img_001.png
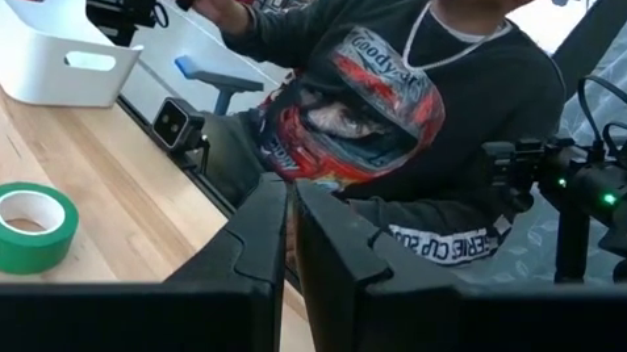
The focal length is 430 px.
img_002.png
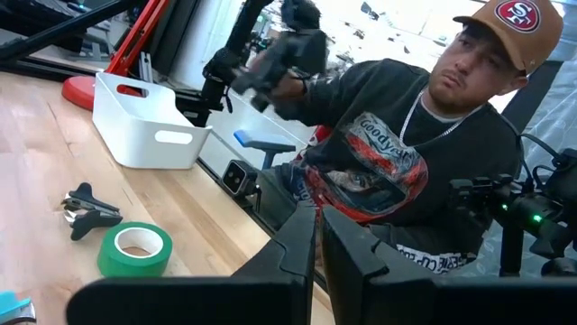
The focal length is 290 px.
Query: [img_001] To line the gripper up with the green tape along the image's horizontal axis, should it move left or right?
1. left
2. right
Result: 1
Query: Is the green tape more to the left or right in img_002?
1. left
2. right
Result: 1
